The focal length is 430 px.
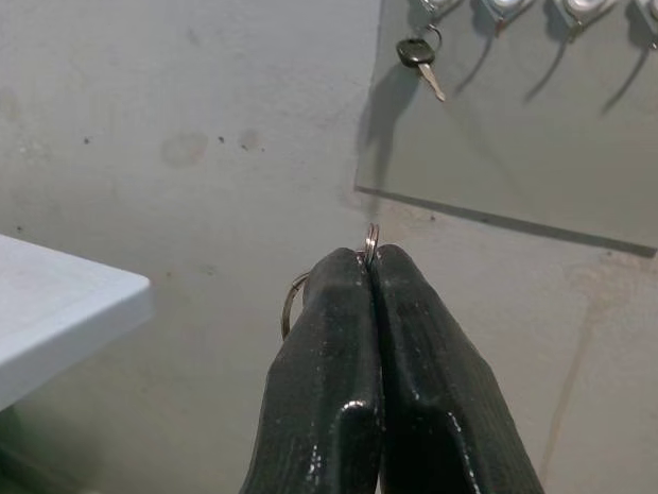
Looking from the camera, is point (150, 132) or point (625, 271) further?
point (150, 132)

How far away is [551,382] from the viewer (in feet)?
1.49

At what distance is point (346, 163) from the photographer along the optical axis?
1.544 feet

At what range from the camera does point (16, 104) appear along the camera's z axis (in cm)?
64.8

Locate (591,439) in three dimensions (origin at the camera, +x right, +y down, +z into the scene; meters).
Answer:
(0.276, 0.202, 0.455)

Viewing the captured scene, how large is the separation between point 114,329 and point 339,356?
0.43m

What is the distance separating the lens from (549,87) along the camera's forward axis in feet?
1.23

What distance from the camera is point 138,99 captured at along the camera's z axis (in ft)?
1.84

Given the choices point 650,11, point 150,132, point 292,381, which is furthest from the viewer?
point 150,132

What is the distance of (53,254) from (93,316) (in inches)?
6.34

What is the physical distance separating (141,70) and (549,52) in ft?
1.53

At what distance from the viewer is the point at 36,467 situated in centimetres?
94.2

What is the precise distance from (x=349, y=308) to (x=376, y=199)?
1.329ft

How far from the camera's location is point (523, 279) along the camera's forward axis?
43.2cm

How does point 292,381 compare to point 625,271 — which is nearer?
point 292,381

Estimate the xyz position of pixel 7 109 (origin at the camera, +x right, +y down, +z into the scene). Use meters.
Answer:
(-0.496, -0.212, 0.659)

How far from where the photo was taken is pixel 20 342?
355mm
